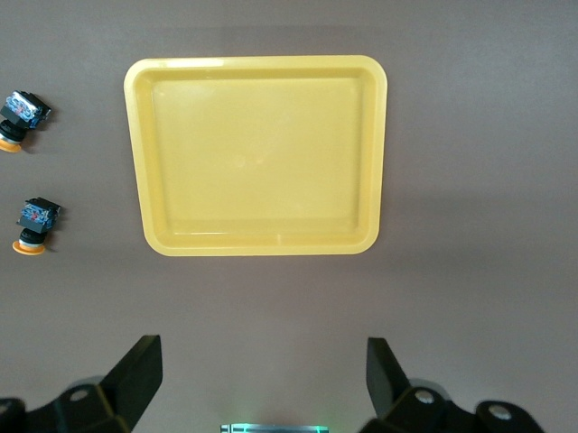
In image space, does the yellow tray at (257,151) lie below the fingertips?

no

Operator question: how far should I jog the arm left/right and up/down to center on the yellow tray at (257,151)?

33 millimeters to the left, 115 millimeters up

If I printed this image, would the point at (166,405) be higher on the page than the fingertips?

no

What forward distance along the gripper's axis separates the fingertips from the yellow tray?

341 millimeters

